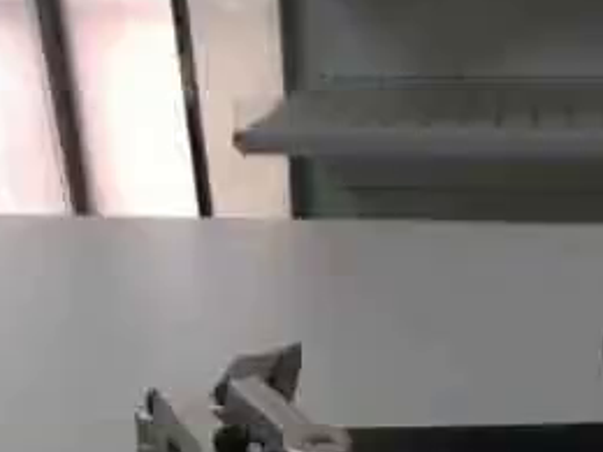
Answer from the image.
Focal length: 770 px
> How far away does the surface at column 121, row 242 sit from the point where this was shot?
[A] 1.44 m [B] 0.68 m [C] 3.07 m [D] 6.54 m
[B]
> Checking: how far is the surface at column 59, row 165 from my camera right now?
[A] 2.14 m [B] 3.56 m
[A]
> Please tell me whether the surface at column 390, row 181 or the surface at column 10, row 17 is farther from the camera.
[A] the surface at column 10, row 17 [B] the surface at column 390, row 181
[A]
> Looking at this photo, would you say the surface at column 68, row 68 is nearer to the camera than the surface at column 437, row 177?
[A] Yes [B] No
[B]
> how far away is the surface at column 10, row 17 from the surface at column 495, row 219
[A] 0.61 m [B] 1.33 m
[B]
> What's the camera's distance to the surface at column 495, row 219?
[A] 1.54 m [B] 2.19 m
[A]
